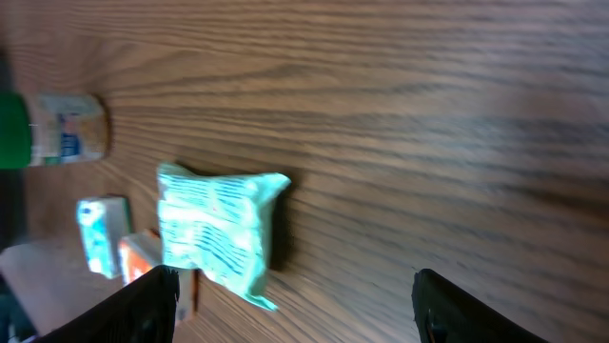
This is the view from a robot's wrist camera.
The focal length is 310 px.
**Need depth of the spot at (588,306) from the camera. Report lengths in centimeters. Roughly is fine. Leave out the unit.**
11

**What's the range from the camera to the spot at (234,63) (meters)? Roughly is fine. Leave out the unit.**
0.19

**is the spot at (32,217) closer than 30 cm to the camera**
nope

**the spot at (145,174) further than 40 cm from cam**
nope

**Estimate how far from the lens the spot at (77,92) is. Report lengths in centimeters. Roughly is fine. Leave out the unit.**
34

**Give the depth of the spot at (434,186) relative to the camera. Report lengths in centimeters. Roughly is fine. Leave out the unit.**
13

